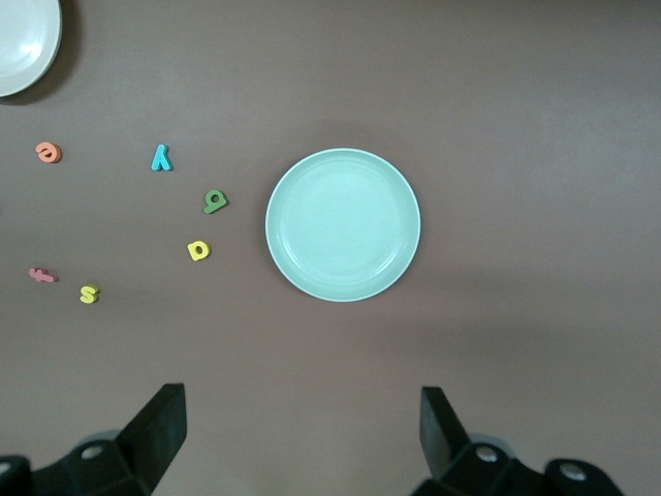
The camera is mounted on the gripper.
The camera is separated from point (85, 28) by 49cm.
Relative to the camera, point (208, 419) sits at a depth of 59cm.
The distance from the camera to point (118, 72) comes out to 50cm.
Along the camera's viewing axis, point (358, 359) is 57cm out.
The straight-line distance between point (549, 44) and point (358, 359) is 48cm.
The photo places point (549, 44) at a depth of 50cm.
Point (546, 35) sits 49cm from the camera.
